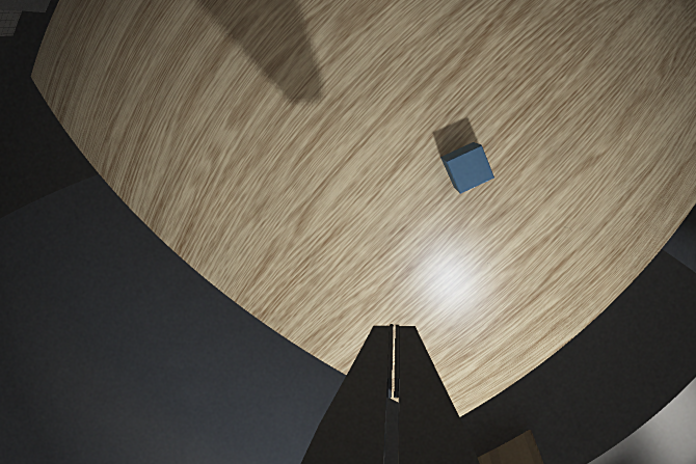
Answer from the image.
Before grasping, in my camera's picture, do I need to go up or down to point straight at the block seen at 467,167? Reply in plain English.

It has to go up to point at the block seen at 467,167.

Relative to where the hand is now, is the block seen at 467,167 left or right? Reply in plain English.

It's right for the block seen at 467,167.

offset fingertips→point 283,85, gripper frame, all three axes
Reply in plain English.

Looks like 84 mm left, 127 mm up and 108 mm forward.

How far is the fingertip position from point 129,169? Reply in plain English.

Point 129,169 is 291 mm away.

